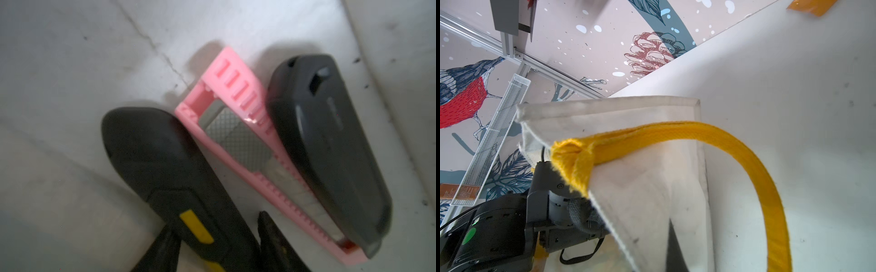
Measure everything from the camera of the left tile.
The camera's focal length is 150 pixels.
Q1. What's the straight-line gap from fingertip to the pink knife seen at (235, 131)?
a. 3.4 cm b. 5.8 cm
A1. b. 5.8 cm

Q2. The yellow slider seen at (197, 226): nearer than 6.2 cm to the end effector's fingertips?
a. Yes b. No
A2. a. Yes

